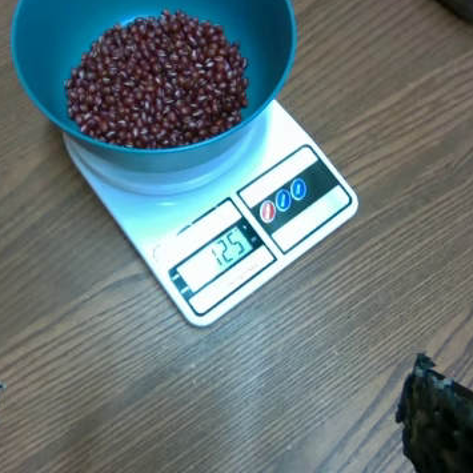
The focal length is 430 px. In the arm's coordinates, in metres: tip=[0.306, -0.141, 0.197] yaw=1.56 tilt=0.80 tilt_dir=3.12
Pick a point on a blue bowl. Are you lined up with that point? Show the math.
Blue bowl: at (63, 20)
Where the gripper would land if lowered vertically: (195, 388)
Error right in the picture: about -0.092 m
Error up in the picture: about 0.232 m
Picture right, in the arm's axes = (cos(yaw), sin(yaw)) = (cos(1.56), sin(1.56)) = (0.011, 1.000)
Picture up, in the arm's axes = (-sin(yaw), cos(yaw)) = (-1.000, 0.011)
Move = error right * picture right + error up * picture up = -0.092 * (0.011, 1.000) + 0.232 * (-1.000, 0.011) = (-0.233, -0.089) m
Target = tip + move = (0.306, -0.141) + (-0.233, -0.089) = (0.073, -0.230) m
Distance to move = sqrt((-0.233)^2 + (-0.089)^2) = 0.249 m
Lined up (within 0.02 m)? 0.249 >= 0.02, so no
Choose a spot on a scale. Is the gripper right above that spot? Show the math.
Scale: at (220, 220)
Where the gripper would land if lowered vertically: (195, 388)
Error right in the picture: about 0.017 m
Error up in the picture: about 0.111 m
Picture right, in the arm's axes = (cos(yaw), sin(yaw)) = (cos(1.56), sin(1.56)) = (0.011, 1.000)
Picture up, in the arm's axes = (-sin(yaw), cos(yaw)) = (-1.000, 0.011)
Move = error right * picture right + error up * picture up = 0.017 * (0.011, 1.000) + 0.111 * (-1.000, 0.011) = (-0.111, 0.018) m
Target = tip + move = (0.306, -0.141) + (-0.111, 0.018) = (0.195, -0.123) m
Distance to move = sqrt((-0.111)^2 + 0.018^2) = 0.112 m
Lined up (within 0.02 m)? 0.112 >= 0.02, so no
